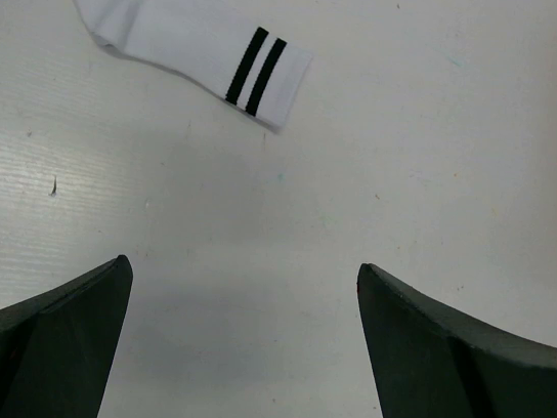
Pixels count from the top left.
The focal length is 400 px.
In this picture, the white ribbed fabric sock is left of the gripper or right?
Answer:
Left.
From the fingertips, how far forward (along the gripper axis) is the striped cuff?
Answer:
22.6 cm.
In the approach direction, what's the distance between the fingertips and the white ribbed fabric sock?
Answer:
22.5 cm.
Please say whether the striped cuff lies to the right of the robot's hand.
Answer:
Yes.
